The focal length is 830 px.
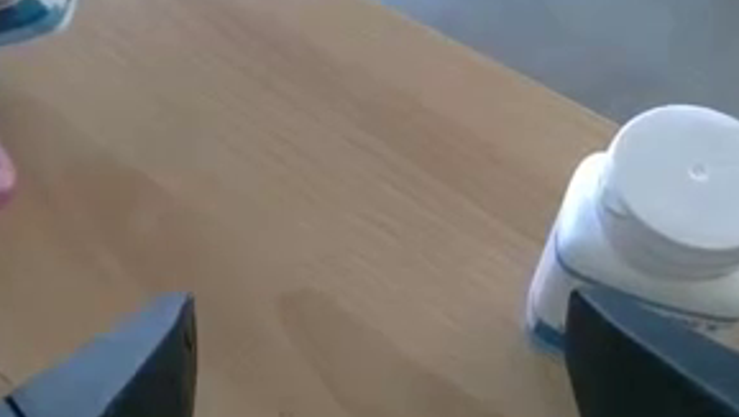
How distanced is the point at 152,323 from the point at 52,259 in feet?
0.64

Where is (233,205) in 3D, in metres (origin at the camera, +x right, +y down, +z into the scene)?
(-0.047, -0.001, 0.281)

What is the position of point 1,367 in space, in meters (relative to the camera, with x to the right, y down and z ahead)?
(-0.114, 0.049, 0.249)

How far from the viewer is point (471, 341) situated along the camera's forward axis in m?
0.26

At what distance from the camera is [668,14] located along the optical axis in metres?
1.66

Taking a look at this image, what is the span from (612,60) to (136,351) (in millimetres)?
1605

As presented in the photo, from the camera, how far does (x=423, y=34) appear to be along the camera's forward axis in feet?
1.07

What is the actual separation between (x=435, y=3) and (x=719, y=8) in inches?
22.19

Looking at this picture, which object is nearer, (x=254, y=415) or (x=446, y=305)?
(x=254, y=415)

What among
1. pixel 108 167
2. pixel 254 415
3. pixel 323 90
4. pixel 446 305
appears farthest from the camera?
pixel 323 90

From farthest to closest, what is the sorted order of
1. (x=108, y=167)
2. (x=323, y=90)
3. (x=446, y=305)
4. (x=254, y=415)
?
(x=323, y=90)
(x=108, y=167)
(x=446, y=305)
(x=254, y=415)

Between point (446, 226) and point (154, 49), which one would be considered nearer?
point (446, 226)

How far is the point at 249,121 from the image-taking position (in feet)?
0.98

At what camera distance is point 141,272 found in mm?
267

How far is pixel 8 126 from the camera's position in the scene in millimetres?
294

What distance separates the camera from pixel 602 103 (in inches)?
60.06

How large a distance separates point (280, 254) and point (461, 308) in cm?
6.1

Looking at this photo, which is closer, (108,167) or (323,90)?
(108,167)

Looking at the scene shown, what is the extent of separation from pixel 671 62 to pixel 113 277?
1504mm

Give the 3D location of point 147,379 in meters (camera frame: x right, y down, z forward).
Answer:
(-0.022, 0.017, 0.079)

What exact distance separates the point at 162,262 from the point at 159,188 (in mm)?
29

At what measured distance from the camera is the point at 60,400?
0.234 feet

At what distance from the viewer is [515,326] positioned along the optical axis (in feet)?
0.86
